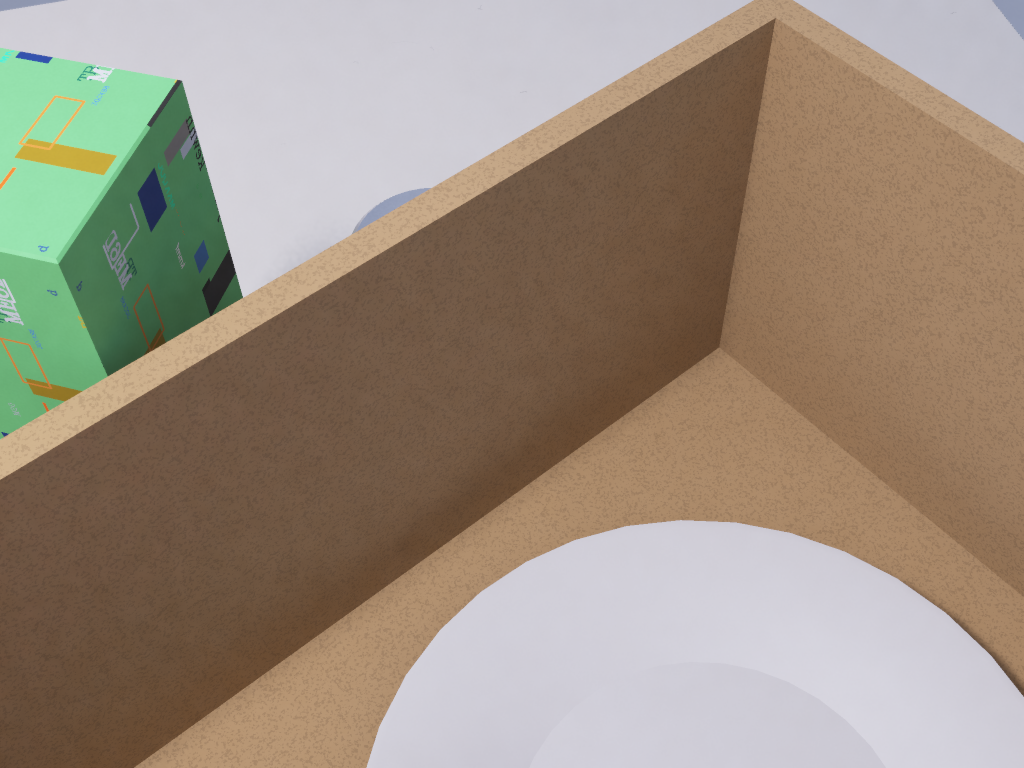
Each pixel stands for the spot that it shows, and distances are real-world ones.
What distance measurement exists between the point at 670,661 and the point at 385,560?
0.353 feet

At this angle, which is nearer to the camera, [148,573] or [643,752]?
[148,573]

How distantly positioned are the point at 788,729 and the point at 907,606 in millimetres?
60

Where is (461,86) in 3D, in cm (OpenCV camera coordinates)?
(-2.6, -15.1, 65.4)

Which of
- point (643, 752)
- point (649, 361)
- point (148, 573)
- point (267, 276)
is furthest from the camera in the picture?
point (267, 276)

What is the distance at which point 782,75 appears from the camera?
0.423m

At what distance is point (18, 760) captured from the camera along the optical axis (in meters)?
0.389

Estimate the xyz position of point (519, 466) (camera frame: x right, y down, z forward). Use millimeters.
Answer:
(3, 31, 489)

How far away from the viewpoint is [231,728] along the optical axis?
0.445m

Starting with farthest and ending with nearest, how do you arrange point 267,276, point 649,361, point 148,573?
point 267,276 → point 649,361 → point 148,573

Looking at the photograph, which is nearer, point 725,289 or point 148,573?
point 148,573

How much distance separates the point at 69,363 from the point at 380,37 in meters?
0.389

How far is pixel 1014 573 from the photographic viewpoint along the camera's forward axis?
18.37 inches

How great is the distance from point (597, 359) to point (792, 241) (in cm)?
8.2

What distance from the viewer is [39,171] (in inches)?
12.61

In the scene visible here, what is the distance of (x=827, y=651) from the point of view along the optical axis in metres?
0.448

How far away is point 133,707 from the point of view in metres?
0.413

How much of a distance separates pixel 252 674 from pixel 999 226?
0.943ft

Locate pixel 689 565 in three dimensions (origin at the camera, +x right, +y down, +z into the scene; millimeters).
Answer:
(64, 65, 463)

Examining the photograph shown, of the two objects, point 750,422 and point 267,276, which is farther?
point 267,276

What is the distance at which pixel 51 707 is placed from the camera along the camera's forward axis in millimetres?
383

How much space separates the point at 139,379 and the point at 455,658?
16.7cm

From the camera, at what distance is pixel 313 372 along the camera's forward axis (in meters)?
0.365
